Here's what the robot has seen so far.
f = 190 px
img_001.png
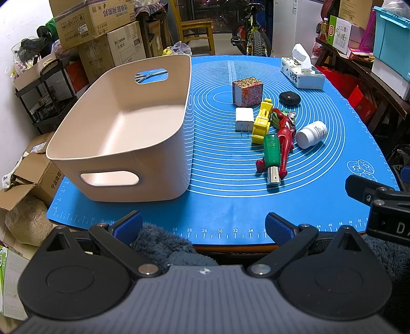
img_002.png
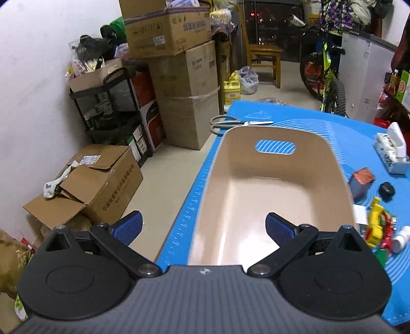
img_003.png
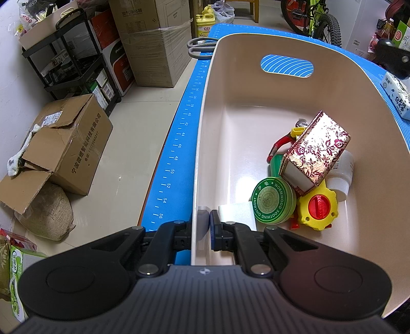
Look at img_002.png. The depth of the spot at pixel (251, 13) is 210.3 centimeters.
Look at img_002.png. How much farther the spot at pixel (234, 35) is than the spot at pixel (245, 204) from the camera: 119.5 centimeters.
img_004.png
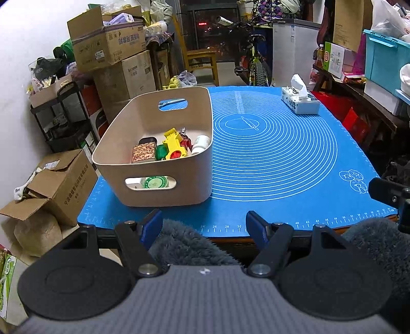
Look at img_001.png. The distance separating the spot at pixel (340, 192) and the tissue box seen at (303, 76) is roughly 33.7 centimeters.
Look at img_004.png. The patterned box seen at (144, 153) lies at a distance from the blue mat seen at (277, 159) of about 28.6 centimeters.
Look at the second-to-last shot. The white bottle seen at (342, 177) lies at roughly 18.6 centimeters from the camera.
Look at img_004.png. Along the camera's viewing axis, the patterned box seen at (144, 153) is 38.7 centimeters out.
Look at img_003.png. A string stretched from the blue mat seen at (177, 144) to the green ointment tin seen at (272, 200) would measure 14.6 centimeters.
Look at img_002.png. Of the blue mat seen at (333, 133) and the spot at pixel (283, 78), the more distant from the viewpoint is the spot at pixel (283, 78).
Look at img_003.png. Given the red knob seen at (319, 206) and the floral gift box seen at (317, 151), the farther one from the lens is the red knob.
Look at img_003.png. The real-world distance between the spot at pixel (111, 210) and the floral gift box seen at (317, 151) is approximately 72.3 centimeters.
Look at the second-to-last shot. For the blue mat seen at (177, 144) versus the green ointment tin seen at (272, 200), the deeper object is the blue mat.
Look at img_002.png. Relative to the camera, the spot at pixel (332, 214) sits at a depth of 24.0 centimeters.
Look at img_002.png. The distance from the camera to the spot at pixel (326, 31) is 97.8 centimeters.
